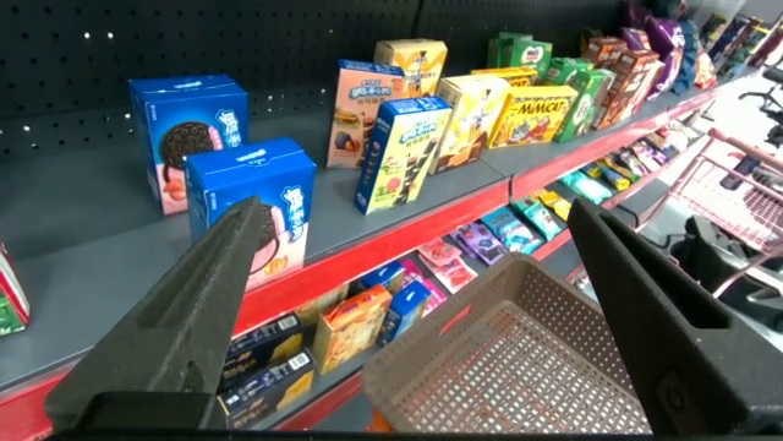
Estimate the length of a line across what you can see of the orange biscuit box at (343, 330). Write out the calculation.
Real size ≈ 17.1 cm
Endpoints: (313, 349), (388, 305)
Apparent size = √((388 − 313)² + (349 − 305)²) = 87 px
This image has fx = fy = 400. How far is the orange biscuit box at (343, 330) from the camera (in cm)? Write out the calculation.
Depth = focal length × real size / apparent size = 400 × 17.1 / 87 = 78.6 cm
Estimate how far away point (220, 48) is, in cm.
55.8
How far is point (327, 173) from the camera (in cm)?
58.4
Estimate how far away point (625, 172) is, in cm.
179.7
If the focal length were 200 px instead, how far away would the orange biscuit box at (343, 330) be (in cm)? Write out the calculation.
Depth = focal length × real size / apparent size = 200 × 17.1 / 87 = 39.3 cm
